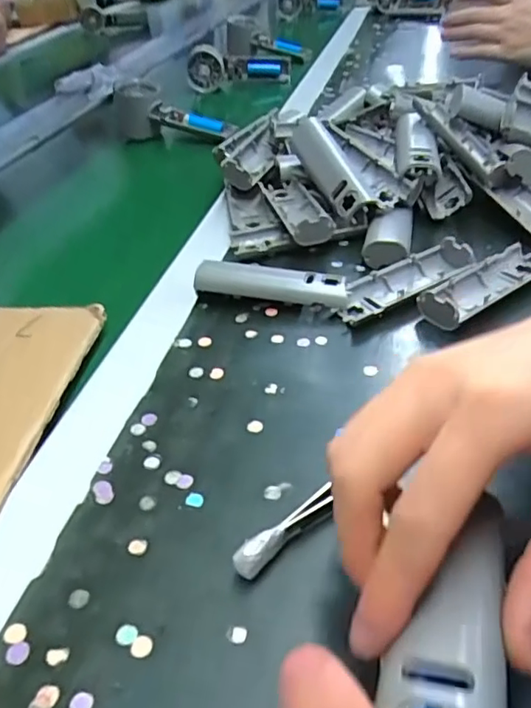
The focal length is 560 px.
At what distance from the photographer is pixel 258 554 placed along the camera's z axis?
22.9cm

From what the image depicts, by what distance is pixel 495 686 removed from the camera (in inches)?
5.83

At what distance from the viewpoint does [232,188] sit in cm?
50.4

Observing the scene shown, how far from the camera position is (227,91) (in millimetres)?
879

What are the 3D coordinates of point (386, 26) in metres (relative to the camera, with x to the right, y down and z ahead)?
(0.238, -0.642, 1.107)

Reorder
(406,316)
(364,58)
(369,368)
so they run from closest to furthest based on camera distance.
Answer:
1. (369,368)
2. (406,316)
3. (364,58)

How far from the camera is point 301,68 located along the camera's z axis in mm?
1004

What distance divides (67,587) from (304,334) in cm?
19.8

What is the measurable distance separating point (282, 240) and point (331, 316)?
0.091m

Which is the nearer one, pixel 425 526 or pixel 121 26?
pixel 425 526

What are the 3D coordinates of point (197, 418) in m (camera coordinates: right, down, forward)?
(-0.038, 0.035, 0.310)

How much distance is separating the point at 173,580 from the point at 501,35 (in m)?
0.816

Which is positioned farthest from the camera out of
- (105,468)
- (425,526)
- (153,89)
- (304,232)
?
(153,89)

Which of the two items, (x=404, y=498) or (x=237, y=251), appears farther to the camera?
(x=237, y=251)

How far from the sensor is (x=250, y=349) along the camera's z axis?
1.150 feet

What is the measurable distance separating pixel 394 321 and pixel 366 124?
247 millimetres

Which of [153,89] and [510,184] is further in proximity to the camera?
[153,89]

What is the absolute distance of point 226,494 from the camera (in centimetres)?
26.9

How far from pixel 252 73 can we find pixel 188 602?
2.739 ft

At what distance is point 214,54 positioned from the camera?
0.836m

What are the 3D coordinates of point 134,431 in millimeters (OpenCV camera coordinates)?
(-71, 42, 306)

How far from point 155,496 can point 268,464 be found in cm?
5.7

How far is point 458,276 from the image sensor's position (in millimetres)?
376
